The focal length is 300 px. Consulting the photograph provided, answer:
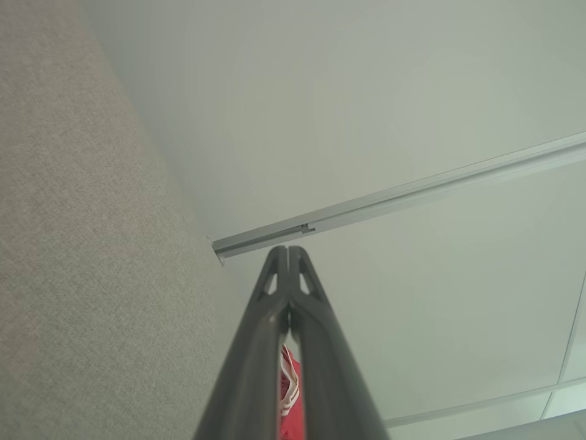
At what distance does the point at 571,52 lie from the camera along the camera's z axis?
58.1 cm

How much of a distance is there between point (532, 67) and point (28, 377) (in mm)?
863

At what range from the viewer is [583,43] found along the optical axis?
572 mm

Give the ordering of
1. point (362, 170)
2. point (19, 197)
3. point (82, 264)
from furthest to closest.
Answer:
point (362, 170)
point (82, 264)
point (19, 197)

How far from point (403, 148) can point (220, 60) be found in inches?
16.85

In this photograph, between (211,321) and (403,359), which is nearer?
(211,321)

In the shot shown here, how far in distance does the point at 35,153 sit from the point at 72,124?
5.6 cm

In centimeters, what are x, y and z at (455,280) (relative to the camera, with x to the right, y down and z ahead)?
(48.1, 18.1, 87.9)

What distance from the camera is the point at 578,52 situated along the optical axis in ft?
1.903

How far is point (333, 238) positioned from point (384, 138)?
0.278m

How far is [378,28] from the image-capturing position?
0.568 m

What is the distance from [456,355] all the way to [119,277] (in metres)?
1.174

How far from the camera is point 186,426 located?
24.1 cm

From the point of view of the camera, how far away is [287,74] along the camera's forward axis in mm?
600

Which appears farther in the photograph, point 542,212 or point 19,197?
point 542,212

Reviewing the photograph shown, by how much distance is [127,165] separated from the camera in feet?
0.948

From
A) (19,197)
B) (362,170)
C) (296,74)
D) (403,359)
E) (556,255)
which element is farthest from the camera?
(403,359)

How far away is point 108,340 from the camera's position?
7.72 inches

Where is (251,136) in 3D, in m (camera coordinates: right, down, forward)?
(-0.089, -0.179, 0.653)

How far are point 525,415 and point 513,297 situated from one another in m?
0.782

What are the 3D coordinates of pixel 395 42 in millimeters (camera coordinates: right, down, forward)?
(195, -340, 579)

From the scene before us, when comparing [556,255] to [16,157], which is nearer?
[16,157]

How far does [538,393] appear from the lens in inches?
45.71
